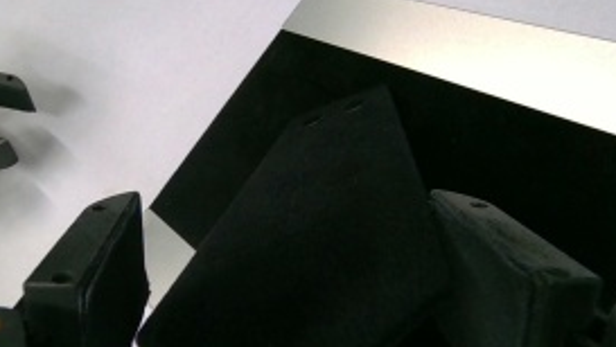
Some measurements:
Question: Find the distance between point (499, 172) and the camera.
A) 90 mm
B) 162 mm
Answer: B

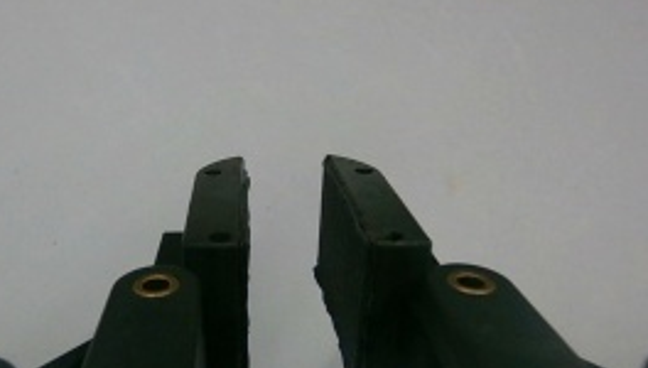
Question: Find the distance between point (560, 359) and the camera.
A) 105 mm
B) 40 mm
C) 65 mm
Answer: C

